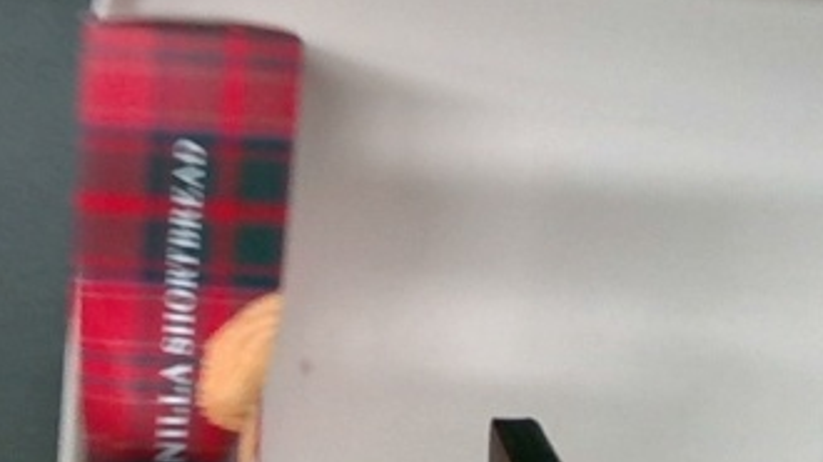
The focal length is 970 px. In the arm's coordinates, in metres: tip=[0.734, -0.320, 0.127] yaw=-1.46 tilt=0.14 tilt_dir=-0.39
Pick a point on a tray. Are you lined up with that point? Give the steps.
Tray: pixel (717, 223)
Going straight down, the gripper lands at: (199, 396)
Offset right in the image ≈ 0.155 m
Offset up in the image ≈ 0.013 m
Image right, in the arm's axes = (cos(yaw), sin(yaw)) = (cos(-1.46), sin(-1.46)) = (0.111, -0.994)
Image up, in the arm's axes = (-sin(yaw), cos(yaw)) = (0.994, 0.111)
Move = offset right · image right + offset up · image up = 0.155 · (0.111, -0.994) + 0.013 · (0.994, 0.111) = (0.030, -0.153) m
Target = tip + move = (0.734, -0.320) + (0.030, -0.153) = (0.764, -0.473) m
Distance to move = √(0.030² + (-0.153)²) = 0.156 m
Lined up (within 0.02 m)? 0.156 ≥ 0.02, so no
